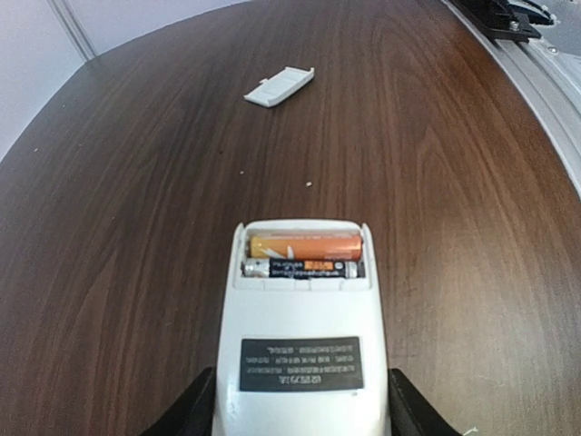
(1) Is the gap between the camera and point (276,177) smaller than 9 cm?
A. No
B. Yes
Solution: A
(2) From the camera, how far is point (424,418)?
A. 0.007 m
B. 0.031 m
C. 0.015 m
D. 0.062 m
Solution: D
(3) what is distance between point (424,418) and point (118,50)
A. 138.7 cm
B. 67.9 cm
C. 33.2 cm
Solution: B
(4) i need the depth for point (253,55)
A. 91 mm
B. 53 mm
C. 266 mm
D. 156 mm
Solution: C
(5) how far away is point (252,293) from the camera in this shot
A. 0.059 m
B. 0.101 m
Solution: B
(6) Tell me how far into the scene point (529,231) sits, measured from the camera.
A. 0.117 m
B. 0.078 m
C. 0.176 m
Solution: A
